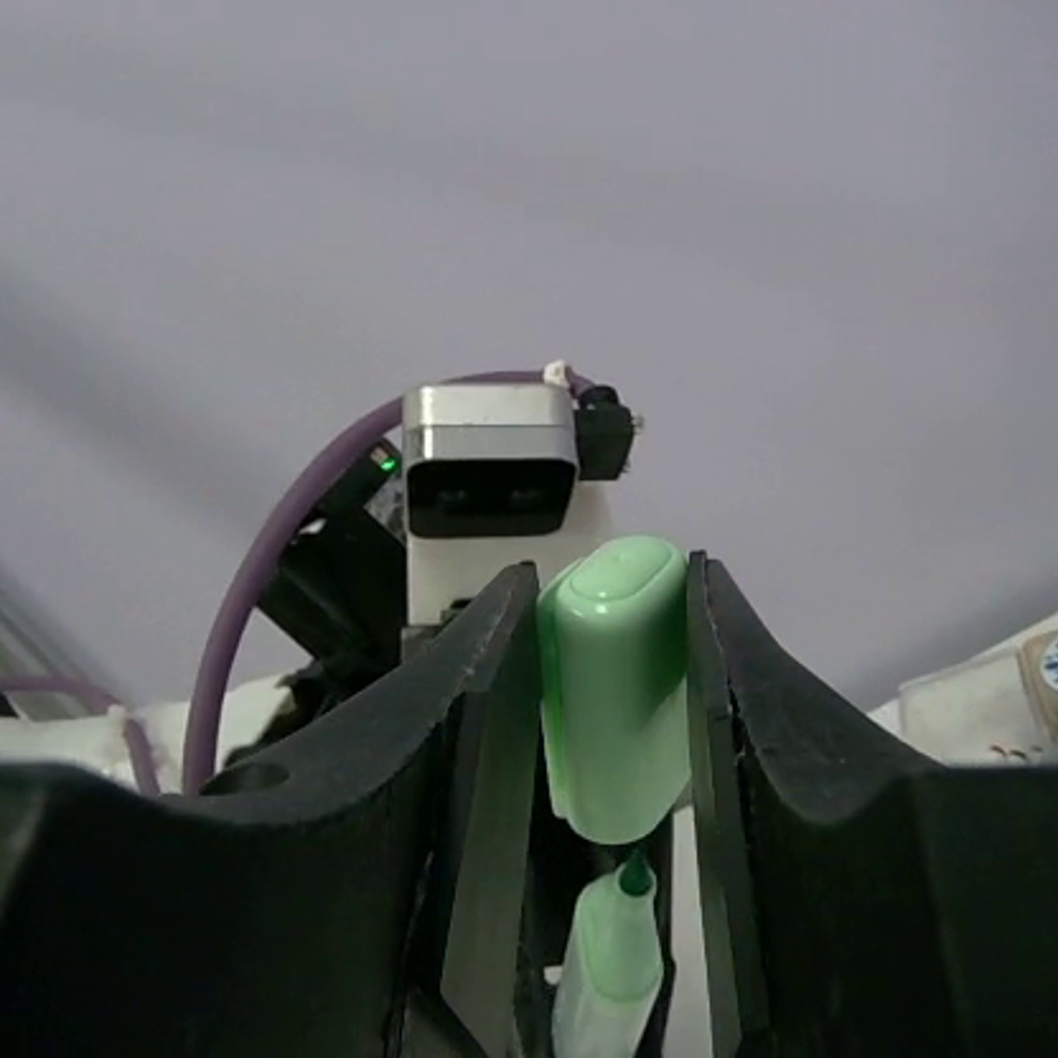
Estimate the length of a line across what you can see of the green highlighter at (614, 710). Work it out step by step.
True size ≈ 4.5 cm
Endpoints: (612, 543), (616, 843)
Size in pixels = √((616 - 612)² + (843 - 543)²) = 300 px
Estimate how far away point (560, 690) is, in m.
0.14
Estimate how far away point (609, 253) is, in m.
0.62
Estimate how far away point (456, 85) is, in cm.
57.5
